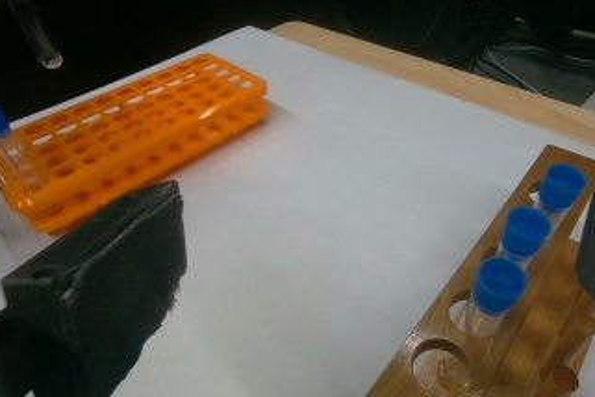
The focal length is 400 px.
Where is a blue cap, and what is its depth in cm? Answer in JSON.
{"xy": [501, 281], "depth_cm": 14.4}
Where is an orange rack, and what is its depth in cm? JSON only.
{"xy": [101, 147], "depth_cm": 34.7}
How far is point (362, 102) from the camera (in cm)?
46.5
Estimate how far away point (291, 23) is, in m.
0.71
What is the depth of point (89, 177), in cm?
32.6
